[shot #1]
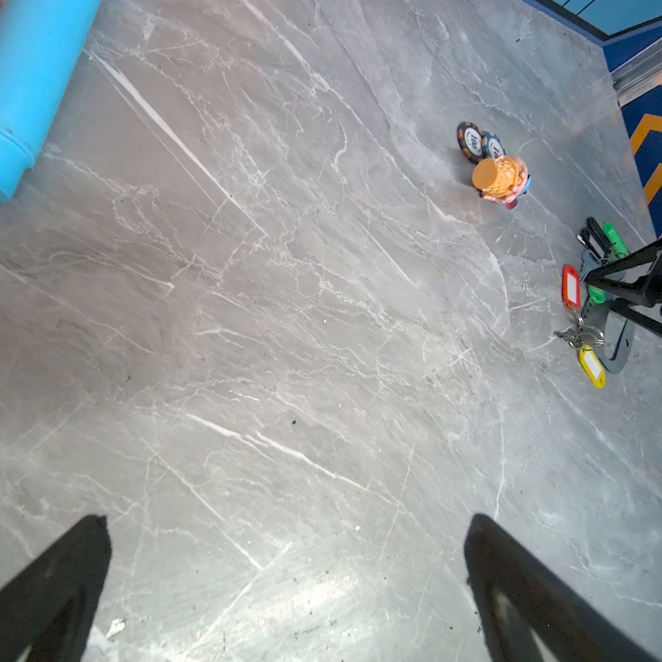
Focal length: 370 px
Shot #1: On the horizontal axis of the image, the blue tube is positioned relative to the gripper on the left.
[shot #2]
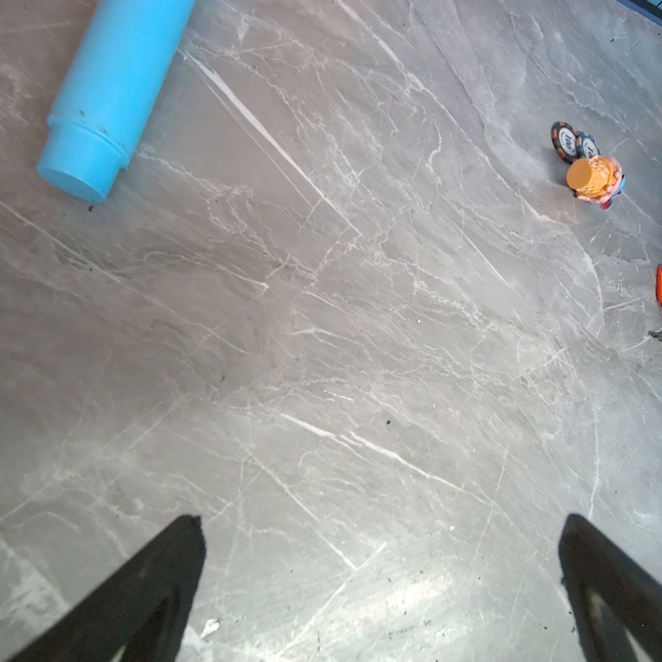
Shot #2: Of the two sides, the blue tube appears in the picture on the left.
